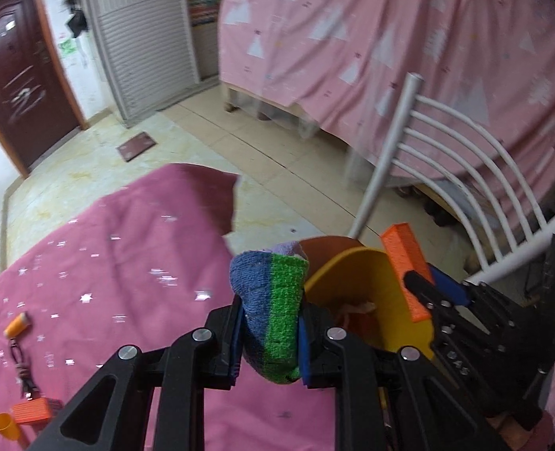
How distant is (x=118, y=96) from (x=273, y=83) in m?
1.224

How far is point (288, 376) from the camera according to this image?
8.5 centimetres

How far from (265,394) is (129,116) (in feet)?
6.996

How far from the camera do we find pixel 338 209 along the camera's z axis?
3.955ft

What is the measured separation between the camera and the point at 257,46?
1.115m

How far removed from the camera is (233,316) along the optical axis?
0.088 m

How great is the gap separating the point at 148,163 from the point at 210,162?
0.435m

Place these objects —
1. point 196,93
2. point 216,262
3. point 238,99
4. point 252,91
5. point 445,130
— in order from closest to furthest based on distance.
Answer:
point 216,262 → point 445,130 → point 252,91 → point 238,99 → point 196,93

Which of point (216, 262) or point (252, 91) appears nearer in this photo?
point (216, 262)

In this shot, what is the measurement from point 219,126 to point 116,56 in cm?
100.9

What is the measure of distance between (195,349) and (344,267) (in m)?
0.336

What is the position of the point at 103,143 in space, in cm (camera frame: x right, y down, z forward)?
(-141.3, -68.0, 154.0)

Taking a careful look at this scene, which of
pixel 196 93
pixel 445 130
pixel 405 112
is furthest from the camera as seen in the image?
pixel 196 93

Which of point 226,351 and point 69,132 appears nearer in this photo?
point 226,351

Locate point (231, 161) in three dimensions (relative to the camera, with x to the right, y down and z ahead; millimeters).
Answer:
(-270, -376, 1378)

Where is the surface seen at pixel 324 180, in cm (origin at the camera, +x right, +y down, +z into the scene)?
(26.0, -25.0, 131.0)

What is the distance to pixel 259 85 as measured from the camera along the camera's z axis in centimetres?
128.8

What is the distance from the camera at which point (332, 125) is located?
1.129 metres

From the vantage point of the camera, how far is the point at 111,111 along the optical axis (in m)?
1.770

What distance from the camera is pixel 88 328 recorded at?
17.0 cm

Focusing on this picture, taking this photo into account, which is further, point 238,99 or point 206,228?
point 238,99

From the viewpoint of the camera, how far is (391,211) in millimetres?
1205

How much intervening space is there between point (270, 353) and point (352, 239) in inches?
22.69
